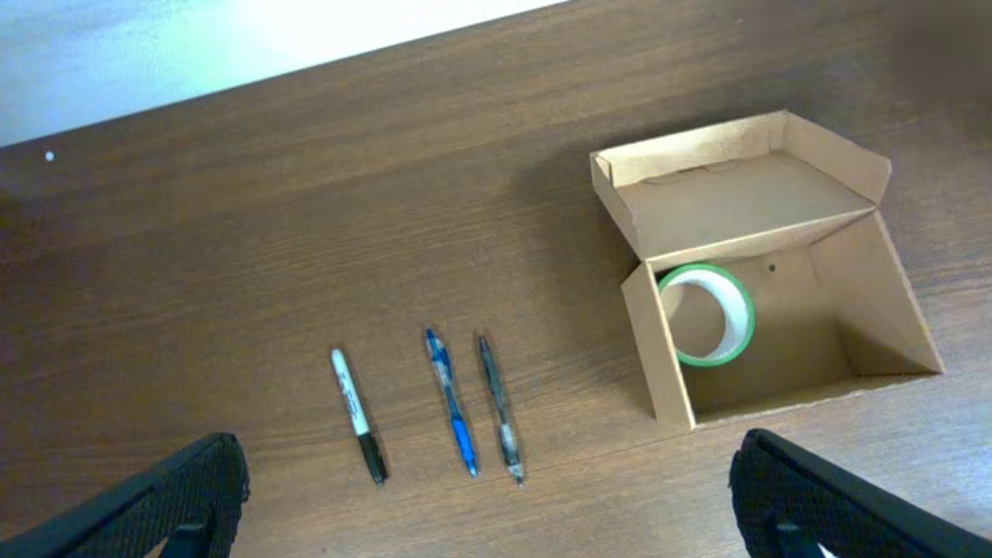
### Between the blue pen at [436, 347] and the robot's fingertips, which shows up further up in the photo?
The blue pen at [436, 347] is further up in the photo.

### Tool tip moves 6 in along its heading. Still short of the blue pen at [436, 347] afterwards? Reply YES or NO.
YES

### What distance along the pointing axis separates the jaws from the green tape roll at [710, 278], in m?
0.336 m forward.

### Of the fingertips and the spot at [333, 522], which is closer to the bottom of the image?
The spot at [333, 522] is closer to the bottom edge than the fingertips.

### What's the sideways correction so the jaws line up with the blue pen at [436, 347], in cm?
Estimate: 6.2 cm left.

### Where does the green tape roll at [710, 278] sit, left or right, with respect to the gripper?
Should be right.

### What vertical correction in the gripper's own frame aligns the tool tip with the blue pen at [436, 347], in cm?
You'd move 20.5 cm down.

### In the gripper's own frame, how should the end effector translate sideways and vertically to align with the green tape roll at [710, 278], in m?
It's 0.190 m right and 0.125 m down.

